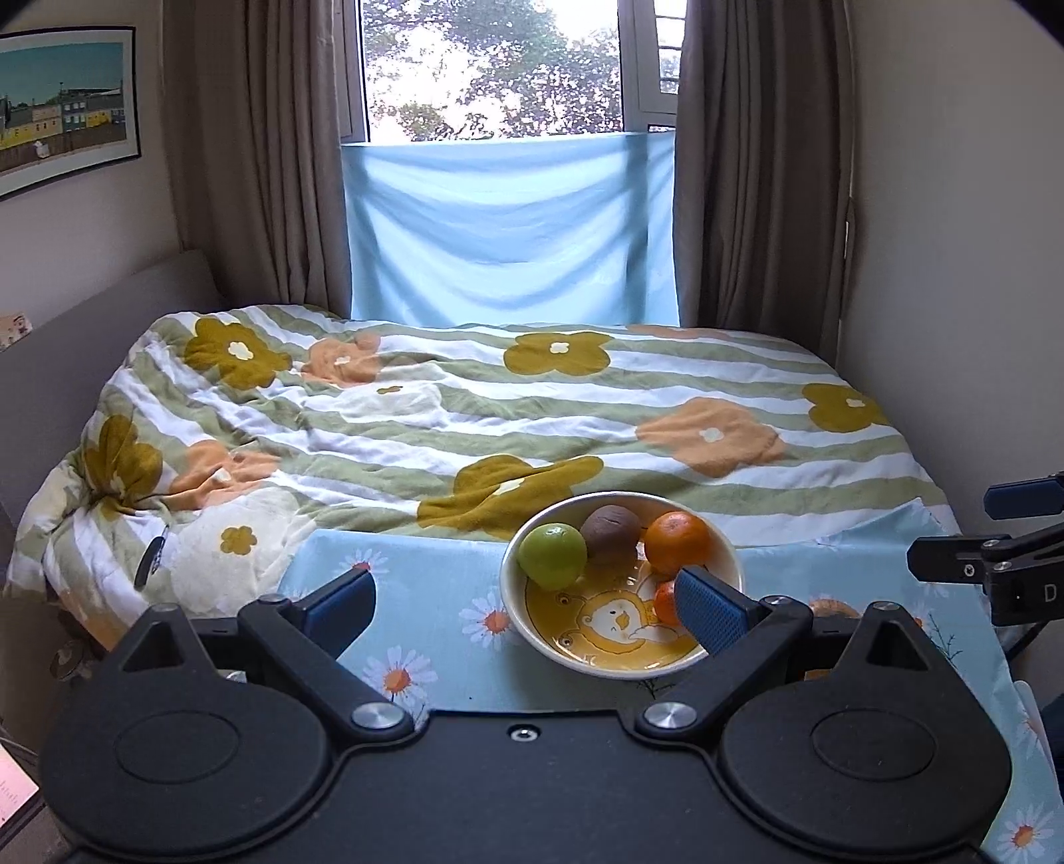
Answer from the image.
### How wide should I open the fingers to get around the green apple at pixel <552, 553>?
5.2 cm.

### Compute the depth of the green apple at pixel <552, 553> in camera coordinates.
38.2 cm.

